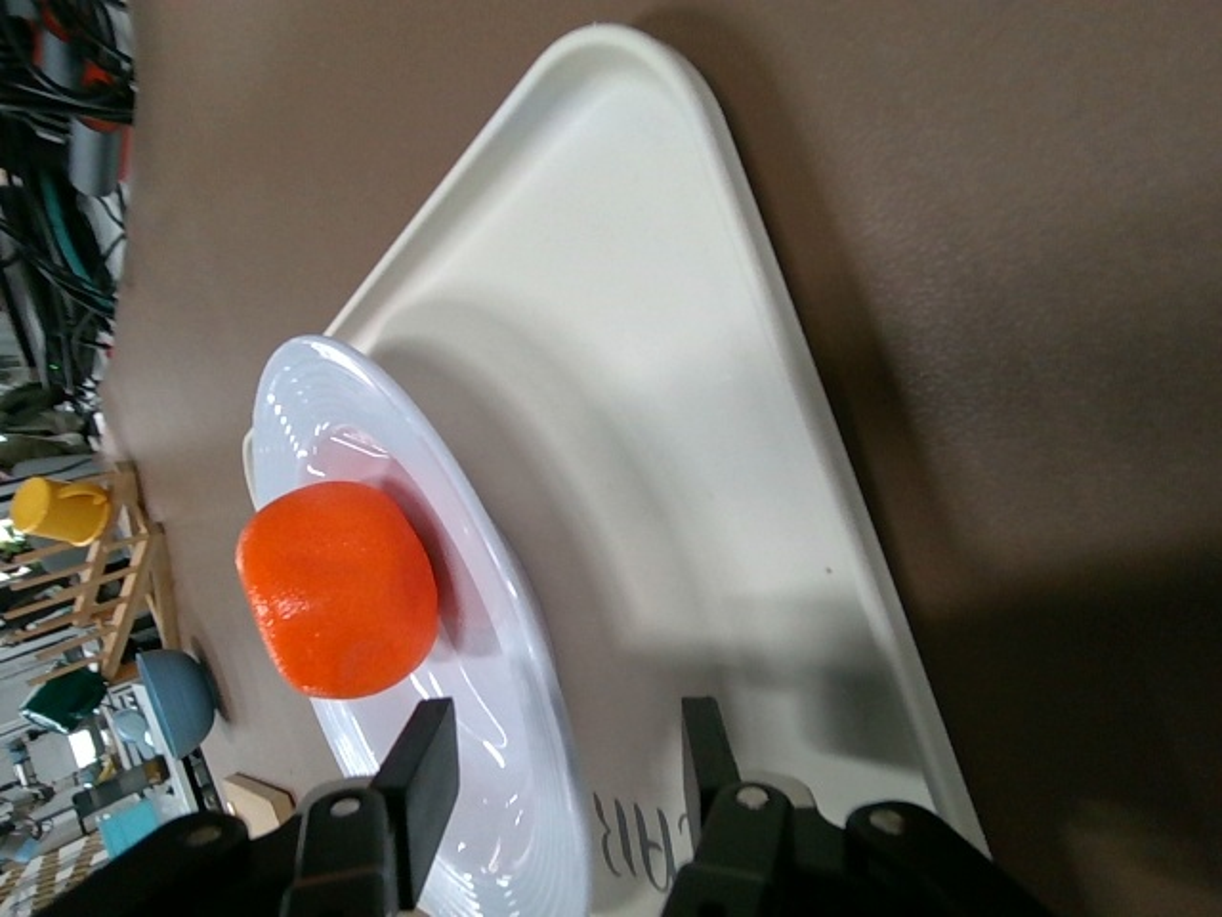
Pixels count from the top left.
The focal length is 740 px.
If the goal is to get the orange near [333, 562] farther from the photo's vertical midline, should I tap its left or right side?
Right.
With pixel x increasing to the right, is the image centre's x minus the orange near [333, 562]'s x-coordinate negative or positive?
Positive.
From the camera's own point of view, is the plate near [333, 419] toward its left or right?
Left.
